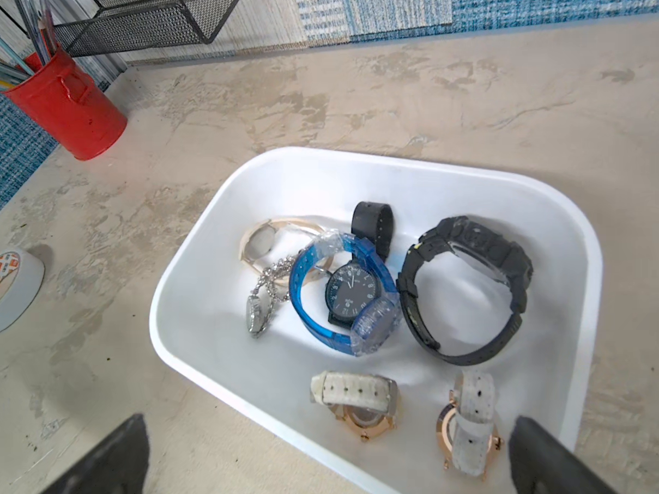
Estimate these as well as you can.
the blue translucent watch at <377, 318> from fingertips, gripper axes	right 0.027 meters / down 0.052 meters / forward 0.114 meters
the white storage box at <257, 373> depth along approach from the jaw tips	0.132 meters
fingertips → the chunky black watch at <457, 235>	0.152 meters
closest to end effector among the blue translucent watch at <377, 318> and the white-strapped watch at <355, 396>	the white-strapped watch
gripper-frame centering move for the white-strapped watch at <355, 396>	right 0.012 meters / down 0.057 meters
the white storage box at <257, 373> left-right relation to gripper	left
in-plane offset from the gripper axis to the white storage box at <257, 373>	left 0.053 meters / down 0.113 meters
